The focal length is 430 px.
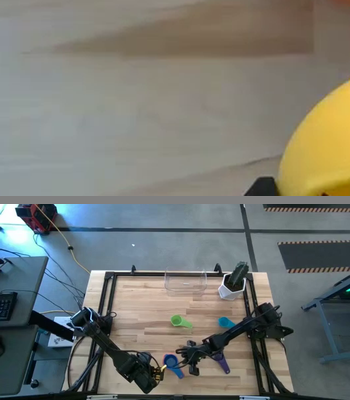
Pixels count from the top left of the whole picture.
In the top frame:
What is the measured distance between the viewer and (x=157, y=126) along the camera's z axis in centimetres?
20.3

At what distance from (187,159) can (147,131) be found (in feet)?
0.080

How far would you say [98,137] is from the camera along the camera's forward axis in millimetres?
201

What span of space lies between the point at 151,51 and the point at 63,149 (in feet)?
0.194

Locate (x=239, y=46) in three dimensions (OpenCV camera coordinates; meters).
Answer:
(0.030, -0.023, 0.197)

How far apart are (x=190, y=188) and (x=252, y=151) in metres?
0.036

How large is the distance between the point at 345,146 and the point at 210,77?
11.7 cm

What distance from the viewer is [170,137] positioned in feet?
0.675

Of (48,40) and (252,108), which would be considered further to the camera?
(252,108)

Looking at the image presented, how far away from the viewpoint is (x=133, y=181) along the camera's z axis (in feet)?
0.688

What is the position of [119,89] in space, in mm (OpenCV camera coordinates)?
(-23, -4, 195)

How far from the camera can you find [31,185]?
0.203 metres

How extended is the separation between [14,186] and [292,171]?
0.147 meters

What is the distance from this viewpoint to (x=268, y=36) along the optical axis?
197 mm

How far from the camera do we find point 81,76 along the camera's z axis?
0.628 ft

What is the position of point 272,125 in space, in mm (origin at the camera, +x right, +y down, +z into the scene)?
(49, 14, 211)

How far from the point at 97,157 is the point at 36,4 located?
0.070 meters

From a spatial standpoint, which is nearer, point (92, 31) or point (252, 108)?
point (92, 31)

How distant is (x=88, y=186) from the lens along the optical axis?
207 mm

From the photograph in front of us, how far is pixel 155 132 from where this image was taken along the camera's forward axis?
0.204 metres

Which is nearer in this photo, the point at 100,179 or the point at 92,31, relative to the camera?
the point at 92,31
